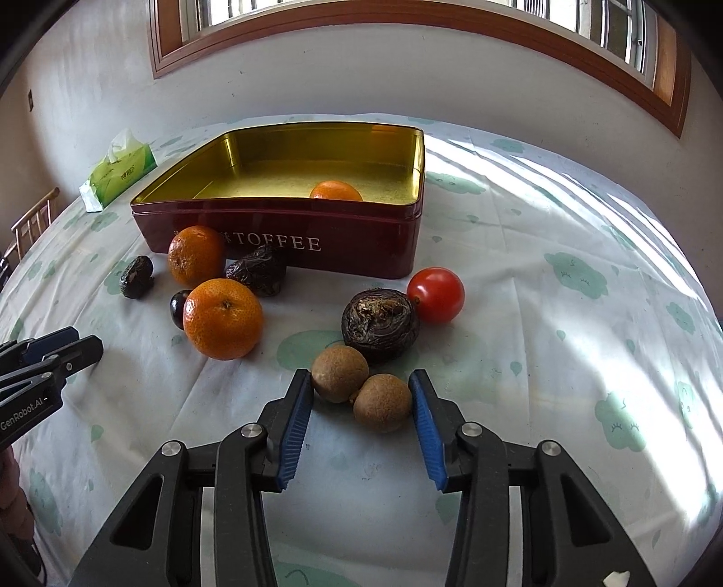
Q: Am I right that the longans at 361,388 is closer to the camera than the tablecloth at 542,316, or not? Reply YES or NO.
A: YES
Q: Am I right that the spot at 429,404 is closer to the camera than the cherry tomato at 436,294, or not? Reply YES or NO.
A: YES
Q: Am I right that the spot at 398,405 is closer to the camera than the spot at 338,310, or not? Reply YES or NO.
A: YES
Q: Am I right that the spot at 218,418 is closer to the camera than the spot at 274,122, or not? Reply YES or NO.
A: YES
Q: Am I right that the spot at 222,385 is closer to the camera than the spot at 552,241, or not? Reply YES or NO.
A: YES
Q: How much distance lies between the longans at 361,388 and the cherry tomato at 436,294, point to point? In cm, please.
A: 5.8
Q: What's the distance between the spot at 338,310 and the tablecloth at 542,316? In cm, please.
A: 12.9
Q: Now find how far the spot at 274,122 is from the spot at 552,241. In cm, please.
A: 50.3
